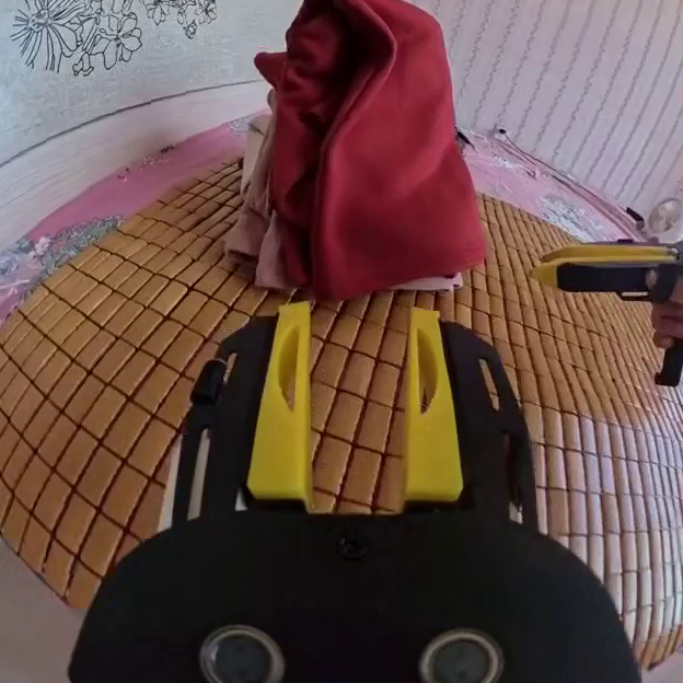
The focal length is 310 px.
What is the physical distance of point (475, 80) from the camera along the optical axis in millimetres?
1241

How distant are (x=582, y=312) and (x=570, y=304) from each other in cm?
2.2

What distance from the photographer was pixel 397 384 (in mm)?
237

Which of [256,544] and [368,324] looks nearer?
[256,544]

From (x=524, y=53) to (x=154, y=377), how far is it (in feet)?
6.960

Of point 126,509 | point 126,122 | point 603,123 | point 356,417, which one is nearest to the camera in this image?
point 126,509

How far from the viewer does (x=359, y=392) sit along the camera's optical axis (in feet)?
0.751

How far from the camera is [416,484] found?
65mm

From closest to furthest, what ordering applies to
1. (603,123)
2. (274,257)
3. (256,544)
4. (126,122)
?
(256,544)
(274,257)
(126,122)
(603,123)

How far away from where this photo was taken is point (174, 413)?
192mm

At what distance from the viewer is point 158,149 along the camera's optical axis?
451mm

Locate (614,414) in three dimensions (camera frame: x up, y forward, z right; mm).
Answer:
(-88, 242, 286)

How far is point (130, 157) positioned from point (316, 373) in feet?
1.678

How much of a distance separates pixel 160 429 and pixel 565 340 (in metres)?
0.404

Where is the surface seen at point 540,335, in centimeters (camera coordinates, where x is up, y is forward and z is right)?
(0.2, 30.1, 22.2)

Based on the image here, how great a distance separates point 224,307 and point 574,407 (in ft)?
1.115

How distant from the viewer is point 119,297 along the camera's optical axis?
240 mm

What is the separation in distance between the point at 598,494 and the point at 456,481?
0.809ft

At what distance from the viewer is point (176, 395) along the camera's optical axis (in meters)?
0.200

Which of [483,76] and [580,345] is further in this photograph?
[483,76]

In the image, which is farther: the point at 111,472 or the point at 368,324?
the point at 368,324

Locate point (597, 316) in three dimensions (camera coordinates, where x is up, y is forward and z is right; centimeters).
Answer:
(2.5, 34.9, 36.9)

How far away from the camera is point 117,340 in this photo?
214 millimetres
